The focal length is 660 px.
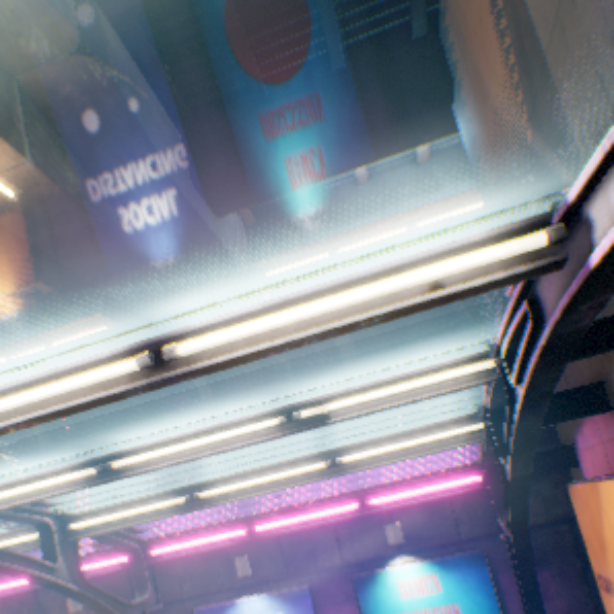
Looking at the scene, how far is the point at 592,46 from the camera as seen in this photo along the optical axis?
7.42 m

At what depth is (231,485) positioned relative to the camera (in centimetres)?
999

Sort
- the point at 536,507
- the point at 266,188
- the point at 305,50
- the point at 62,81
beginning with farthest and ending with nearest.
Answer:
the point at 266,188
the point at 305,50
the point at 536,507
the point at 62,81

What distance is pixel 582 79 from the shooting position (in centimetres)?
788

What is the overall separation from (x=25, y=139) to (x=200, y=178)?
503 cm

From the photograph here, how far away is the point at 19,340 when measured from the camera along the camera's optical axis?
21.4 m

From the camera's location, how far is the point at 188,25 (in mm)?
13904

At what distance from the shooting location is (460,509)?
13103mm

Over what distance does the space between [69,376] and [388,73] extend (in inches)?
506

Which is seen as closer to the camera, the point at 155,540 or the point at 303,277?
the point at 155,540

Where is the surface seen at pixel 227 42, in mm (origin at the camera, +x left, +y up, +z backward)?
(1727, 5243, -14506)

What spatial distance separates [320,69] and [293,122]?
129 centimetres

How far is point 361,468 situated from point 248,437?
290cm

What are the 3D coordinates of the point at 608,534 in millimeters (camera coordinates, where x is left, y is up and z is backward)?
(-3355, -2595, -7479)

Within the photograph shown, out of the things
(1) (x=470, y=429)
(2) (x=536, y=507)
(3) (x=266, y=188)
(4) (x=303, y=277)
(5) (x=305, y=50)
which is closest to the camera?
(1) (x=470, y=429)

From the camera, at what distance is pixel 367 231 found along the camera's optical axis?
20.7m

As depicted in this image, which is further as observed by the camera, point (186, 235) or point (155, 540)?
point (186, 235)

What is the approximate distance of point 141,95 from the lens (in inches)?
528

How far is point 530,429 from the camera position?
294 inches

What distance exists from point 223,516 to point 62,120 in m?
8.49

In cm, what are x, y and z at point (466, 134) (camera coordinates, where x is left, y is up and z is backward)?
(-318, 338, -1494)

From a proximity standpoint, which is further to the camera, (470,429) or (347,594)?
(347,594)

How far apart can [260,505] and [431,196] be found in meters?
10.6
